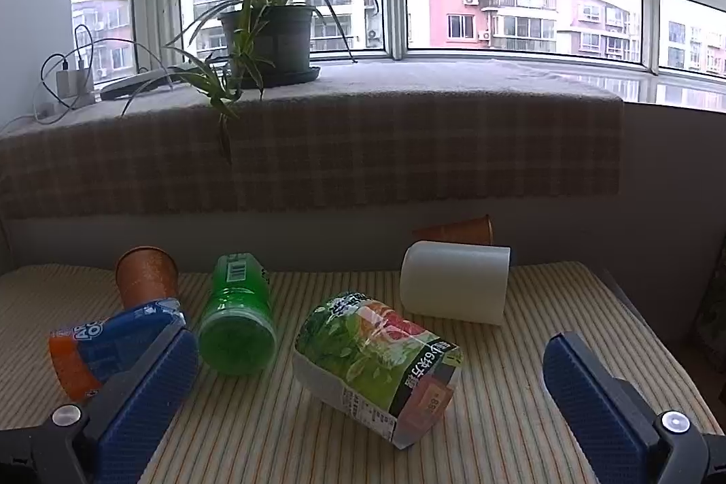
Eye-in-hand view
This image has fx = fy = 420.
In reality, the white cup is 9 cm wide.
